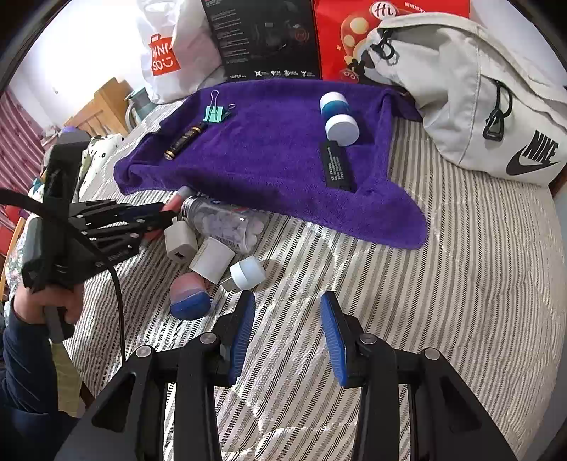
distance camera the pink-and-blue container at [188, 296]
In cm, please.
Approx. 15.9 centimetres.
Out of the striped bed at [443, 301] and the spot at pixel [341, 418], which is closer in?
The spot at pixel [341, 418].
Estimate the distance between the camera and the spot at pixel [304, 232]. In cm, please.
Approx. 18.9 centimetres.
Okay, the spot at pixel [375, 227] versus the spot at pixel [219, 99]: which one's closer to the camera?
The spot at pixel [375, 227].
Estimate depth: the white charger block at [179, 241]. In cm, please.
Approx. 17.7 centimetres.
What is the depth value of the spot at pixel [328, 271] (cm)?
Approx. 17.2 centimetres.
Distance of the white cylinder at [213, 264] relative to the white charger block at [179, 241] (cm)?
Approx. 4.3 centimetres.
